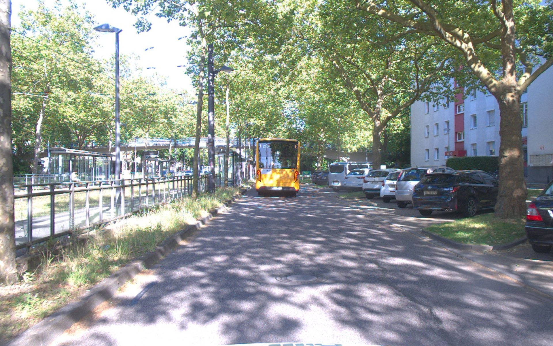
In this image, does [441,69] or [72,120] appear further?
[72,120]

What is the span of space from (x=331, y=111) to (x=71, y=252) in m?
35.4

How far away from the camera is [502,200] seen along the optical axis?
1226 cm

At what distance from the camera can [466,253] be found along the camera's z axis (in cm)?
854

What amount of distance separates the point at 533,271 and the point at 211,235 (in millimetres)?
6524

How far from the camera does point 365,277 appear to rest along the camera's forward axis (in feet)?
21.7

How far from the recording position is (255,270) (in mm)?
7067

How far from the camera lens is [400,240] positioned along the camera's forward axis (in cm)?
1023

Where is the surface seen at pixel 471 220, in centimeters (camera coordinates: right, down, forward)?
(486, 123, 1186)

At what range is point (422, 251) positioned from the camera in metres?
8.81

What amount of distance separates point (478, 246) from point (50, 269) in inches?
290

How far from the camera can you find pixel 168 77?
55.9m

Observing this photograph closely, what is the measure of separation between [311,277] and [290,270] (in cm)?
54

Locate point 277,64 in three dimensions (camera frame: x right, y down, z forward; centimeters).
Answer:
(-19, -505, 2337)

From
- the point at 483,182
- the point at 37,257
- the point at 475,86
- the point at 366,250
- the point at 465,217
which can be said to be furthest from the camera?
the point at 475,86

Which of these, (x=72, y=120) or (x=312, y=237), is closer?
(x=312, y=237)

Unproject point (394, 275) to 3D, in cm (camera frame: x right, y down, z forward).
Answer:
(166, 146, 682)

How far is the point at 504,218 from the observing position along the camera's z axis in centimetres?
1184

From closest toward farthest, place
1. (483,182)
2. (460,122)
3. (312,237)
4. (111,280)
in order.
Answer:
(111,280) < (312,237) < (483,182) < (460,122)

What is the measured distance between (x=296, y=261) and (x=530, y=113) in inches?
1152

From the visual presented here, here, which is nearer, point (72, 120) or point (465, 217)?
point (465, 217)

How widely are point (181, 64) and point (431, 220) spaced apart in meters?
14.2

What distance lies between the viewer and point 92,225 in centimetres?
911
